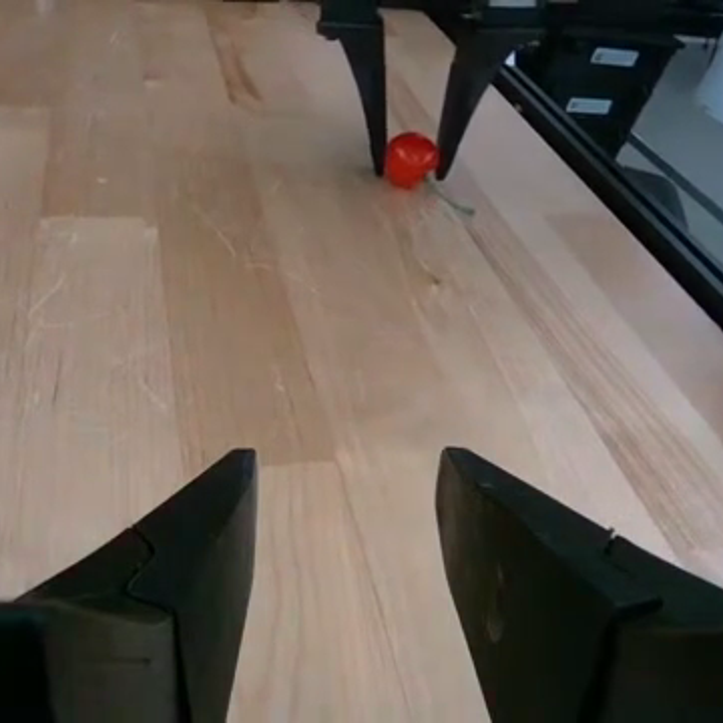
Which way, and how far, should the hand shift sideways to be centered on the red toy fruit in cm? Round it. Right 5 cm
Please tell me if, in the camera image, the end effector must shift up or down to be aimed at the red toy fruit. Up
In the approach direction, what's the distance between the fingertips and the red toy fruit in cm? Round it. 23 cm
